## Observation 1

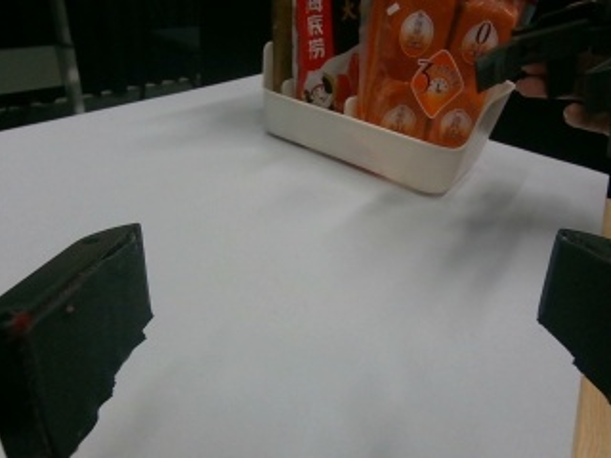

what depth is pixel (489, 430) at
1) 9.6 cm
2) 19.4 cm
2
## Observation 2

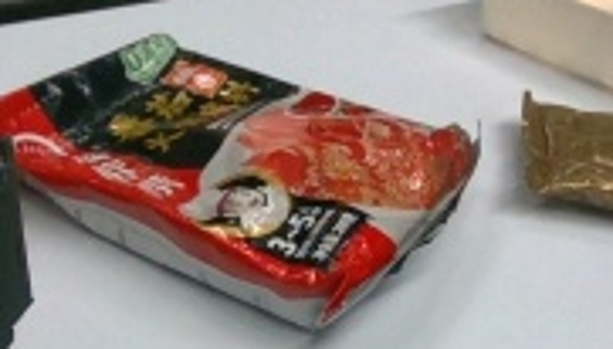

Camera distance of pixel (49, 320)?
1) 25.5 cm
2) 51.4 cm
1
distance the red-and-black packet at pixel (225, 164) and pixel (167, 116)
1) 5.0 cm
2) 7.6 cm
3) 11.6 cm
2
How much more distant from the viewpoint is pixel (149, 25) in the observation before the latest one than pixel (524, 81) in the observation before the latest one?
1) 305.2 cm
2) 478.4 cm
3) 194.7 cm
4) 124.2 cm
3
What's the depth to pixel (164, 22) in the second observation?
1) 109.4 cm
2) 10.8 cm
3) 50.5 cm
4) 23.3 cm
3
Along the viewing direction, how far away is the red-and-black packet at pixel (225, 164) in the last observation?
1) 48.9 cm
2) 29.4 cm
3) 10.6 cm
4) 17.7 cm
2
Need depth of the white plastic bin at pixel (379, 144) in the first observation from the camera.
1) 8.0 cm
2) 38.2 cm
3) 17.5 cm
2
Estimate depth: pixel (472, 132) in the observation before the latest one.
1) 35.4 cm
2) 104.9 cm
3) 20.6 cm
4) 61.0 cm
1
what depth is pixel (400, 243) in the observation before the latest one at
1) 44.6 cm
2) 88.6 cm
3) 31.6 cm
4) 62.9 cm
3
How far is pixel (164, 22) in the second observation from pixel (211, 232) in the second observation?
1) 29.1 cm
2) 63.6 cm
1
